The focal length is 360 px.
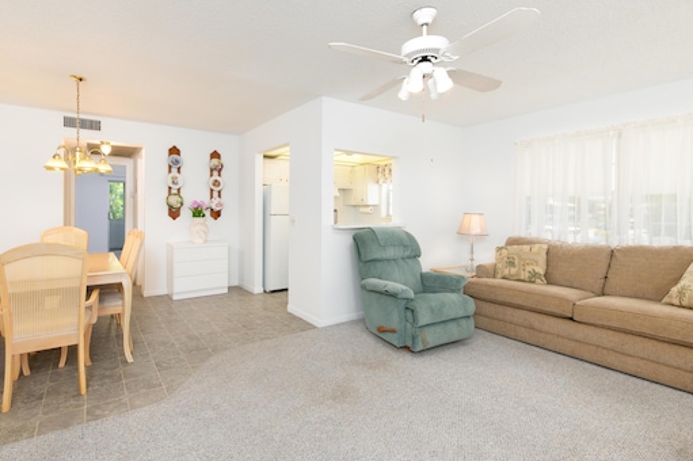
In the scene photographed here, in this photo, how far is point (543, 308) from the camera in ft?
11.1

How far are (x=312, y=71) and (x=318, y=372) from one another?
241 centimetres

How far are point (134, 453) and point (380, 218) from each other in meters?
4.92

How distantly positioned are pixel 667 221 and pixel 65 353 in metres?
5.30

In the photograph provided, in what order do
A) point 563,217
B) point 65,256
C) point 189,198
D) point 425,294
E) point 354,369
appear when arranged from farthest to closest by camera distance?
point 189,198 > point 563,217 > point 425,294 > point 354,369 > point 65,256

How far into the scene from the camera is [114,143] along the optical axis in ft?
14.5

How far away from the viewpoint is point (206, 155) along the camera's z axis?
16.9 feet

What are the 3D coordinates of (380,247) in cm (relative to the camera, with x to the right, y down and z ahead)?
(32, 17, 371)

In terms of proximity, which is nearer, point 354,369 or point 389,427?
point 389,427

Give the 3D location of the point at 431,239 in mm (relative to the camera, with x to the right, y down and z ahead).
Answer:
(1100, 109, 4895)

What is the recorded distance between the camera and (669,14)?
2.29m

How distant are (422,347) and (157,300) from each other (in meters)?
3.50

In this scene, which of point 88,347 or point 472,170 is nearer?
point 88,347

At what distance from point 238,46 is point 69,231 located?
285 centimetres

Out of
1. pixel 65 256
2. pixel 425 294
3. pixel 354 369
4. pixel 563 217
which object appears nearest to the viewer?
pixel 65 256

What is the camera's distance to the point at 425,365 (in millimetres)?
2948

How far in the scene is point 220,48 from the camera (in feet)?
8.22

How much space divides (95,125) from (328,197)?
3141 millimetres

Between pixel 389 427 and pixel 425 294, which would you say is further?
pixel 425 294

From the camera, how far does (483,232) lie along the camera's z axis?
15.1 ft

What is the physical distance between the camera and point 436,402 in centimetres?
241

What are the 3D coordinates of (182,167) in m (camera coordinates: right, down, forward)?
(-2.36, -0.90, 4.95)

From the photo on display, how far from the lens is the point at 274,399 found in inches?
92.0
